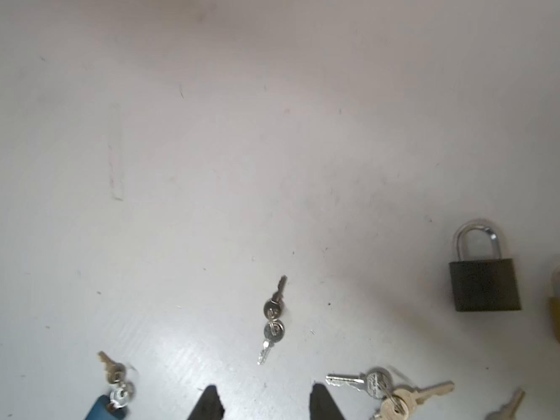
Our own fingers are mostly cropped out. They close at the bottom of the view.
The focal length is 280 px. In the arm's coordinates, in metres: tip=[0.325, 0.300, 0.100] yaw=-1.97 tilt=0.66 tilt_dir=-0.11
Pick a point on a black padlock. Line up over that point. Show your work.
Black padlock: at (483, 282)
Where the gripper would land: (295, 341)
Error right in the picture ≈ 0.114 m
Error up in the picture ≈ 0.037 m
Picture right, in the arm's axes = (cos(yaw), sin(yaw)) = (cos(-1.97), sin(-1.97)) = (-0.389, -0.921)
Picture up, in the arm's axes = (-sin(yaw), cos(yaw)) = (0.921, -0.389)
Move = error right × picture right + error up × picture up = 0.114 × (-0.389, -0.921) + 0.037 × (0.921, -0.389) = (-0.010, -0.119) m
New position = tip + move = (0.325, 0.300) + (-0.010, -0.119) = (0.315, 0.181) m
Distance to move = √((-0.010)² + (-0.119)²) = 0.119 m
Lined up before moving (within 0.02 m)? 0.119 ≥ 0.02, so no
